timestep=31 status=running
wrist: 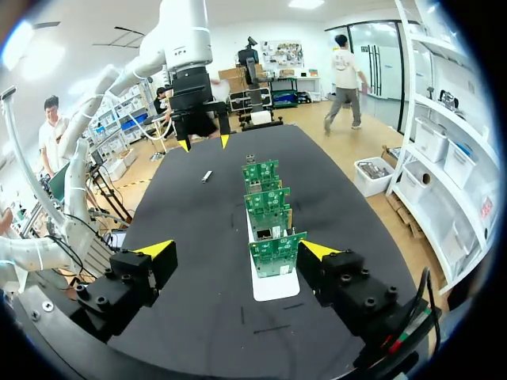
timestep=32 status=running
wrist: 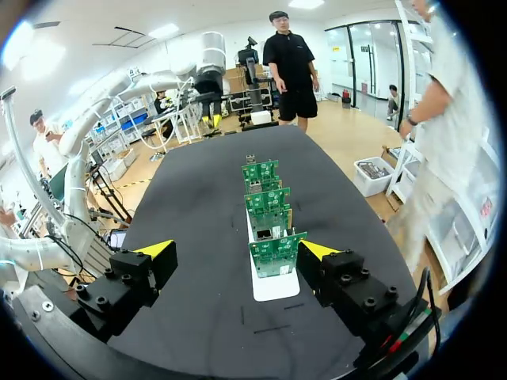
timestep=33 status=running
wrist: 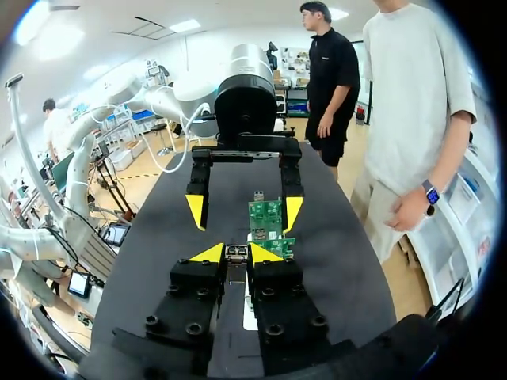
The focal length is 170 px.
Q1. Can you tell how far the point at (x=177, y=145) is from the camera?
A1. 276.5 cm.

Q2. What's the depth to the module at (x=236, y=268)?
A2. 10.6 cm.

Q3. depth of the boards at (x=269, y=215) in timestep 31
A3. 25.1 cm.

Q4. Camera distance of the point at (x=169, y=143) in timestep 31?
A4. 293.1 cm.

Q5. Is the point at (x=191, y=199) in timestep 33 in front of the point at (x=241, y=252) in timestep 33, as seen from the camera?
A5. No.

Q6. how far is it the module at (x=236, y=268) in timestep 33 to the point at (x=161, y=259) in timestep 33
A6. 33.7 cm.

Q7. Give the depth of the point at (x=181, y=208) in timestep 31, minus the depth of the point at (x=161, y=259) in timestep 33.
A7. 11.0 cm.

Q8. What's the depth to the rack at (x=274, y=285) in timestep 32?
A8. 24.6 cm.

